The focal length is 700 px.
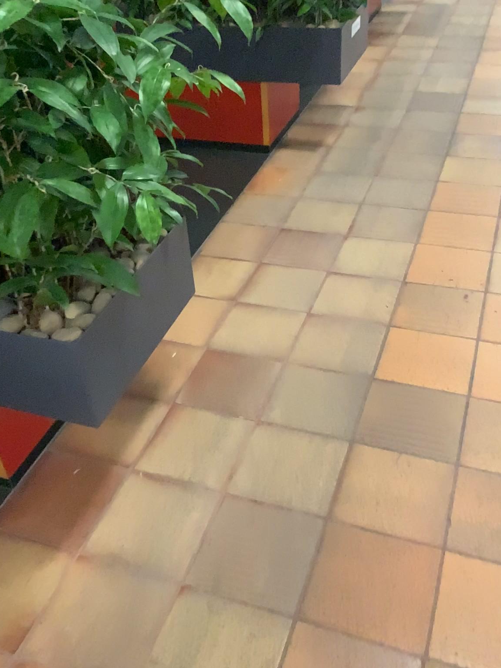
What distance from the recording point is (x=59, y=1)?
39.3 inches

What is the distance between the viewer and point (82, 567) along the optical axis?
4.95 ft

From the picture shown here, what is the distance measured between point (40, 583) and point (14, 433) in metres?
0.36

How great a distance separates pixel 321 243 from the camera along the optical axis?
2.52m

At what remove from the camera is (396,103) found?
3560 millimetres

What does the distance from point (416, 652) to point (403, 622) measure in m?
0.06

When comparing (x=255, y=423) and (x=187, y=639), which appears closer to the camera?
(x=187, y=639)

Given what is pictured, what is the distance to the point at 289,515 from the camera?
62.5 inches

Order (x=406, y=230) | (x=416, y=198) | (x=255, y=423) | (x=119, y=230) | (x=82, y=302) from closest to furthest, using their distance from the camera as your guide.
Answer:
(x=119, y=230), (x=82, y=302), (x=255, y=423), (x=406, y=230), (x=416, y=198)

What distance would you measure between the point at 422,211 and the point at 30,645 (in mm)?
2016

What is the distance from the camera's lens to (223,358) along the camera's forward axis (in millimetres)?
2038

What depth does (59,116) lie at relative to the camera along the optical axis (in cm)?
120

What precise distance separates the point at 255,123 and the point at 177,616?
232 centimetres

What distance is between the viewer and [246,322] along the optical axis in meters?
2.16

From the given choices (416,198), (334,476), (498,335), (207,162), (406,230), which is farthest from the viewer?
(207,162)

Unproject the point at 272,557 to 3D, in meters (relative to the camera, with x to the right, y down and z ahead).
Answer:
(0.05, 0.48, 1.50)

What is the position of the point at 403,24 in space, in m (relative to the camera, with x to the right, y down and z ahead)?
(1.01, -2.05, 4.64)

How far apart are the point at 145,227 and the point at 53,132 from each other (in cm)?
27

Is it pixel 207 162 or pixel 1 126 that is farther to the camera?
pixel 207 162

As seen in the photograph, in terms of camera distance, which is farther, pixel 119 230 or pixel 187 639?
pixel 187 639

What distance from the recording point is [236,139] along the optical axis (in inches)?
125

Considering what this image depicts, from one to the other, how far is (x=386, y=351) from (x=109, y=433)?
2.68 ft

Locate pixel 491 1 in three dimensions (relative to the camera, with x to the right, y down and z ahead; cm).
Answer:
(171, -235, 497)
